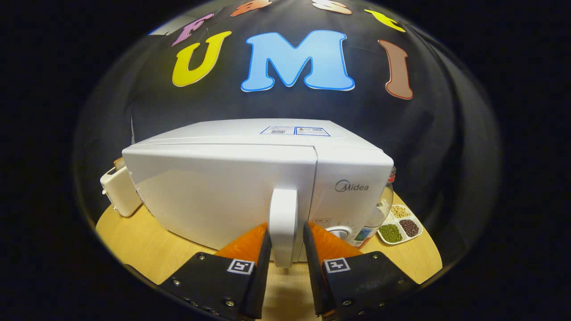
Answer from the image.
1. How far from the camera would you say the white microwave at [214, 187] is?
About 120 millimeters.
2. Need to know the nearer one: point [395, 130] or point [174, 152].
Point [174, 152].
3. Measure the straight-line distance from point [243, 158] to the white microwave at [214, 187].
About 47 millimeters.
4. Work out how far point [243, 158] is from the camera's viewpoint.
About 105 millimeters.
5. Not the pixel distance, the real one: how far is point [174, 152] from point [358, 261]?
About 178 millimeters.
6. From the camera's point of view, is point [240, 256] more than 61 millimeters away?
Yep.
